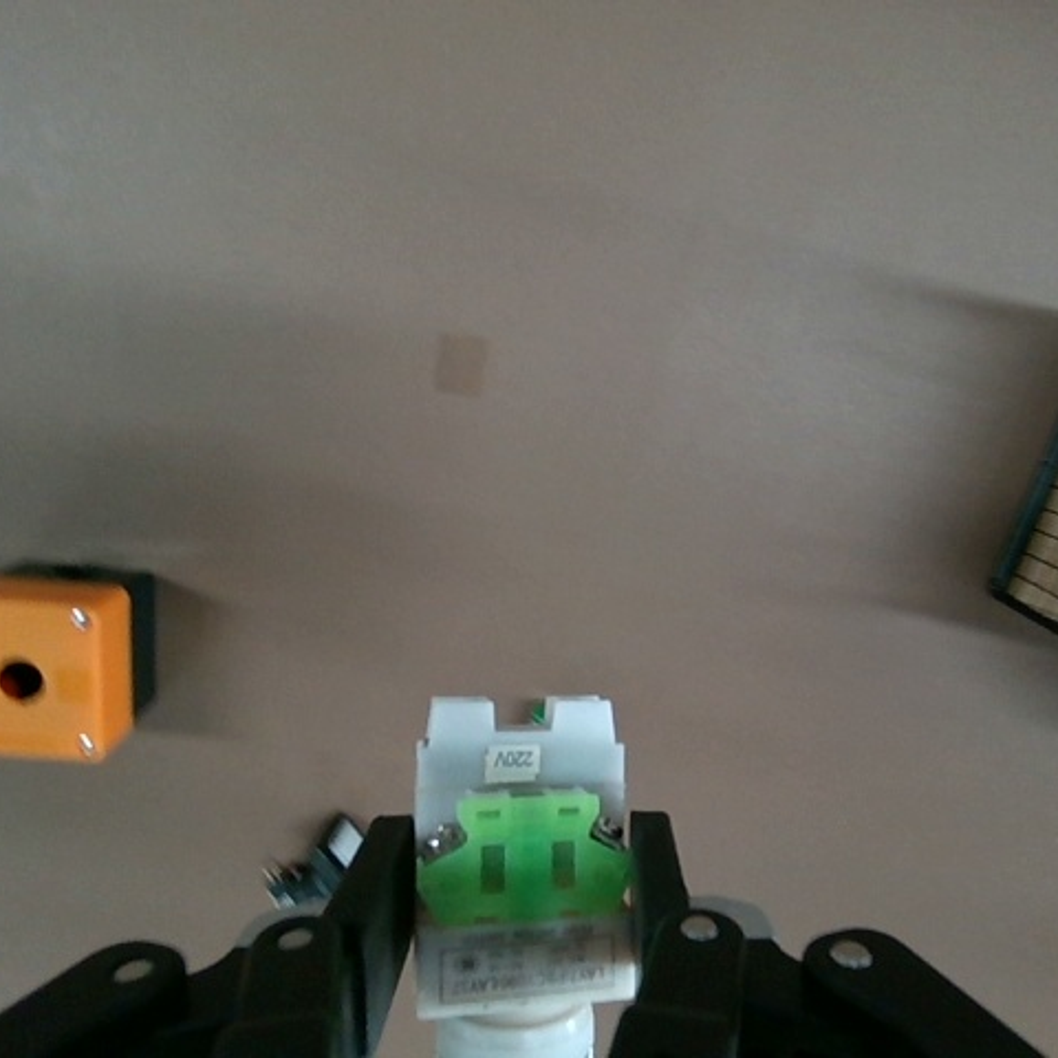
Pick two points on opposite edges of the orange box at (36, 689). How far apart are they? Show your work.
Actual span ~ 8.4 cm
Endpoints: (36, 578), (36, 757)
Span in pixels = 757 - 578 = 179 px
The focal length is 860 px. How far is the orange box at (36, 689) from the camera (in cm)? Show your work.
Distance = focal length * actual span / span in pixels = 860 * 8.4 / 179 = 40.4 cm
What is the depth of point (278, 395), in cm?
42.7
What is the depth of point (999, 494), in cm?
46.0
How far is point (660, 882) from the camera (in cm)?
13.2
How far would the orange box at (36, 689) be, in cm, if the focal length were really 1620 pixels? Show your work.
Distance = focal length * actual span / span in pixels = 1620 * 8.4 / 179 = 76.0 cm
